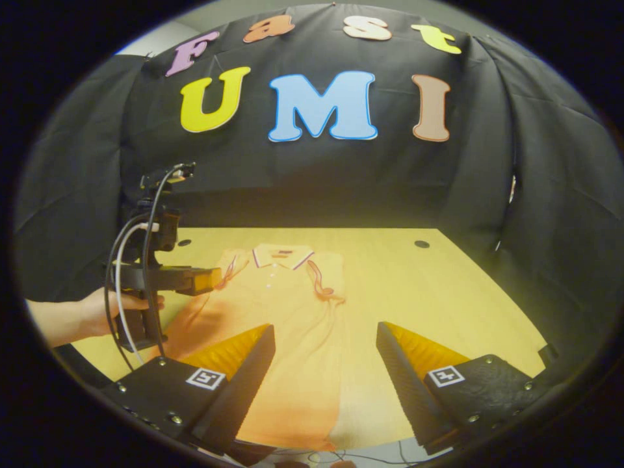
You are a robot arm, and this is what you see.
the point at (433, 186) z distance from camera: 26.2 inches.
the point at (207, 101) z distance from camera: 21.8 inches.
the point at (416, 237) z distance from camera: 27.1 inches.
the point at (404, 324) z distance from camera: 13.1 inches.
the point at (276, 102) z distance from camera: 22.2 inches.
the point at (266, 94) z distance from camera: 21.7 inches.
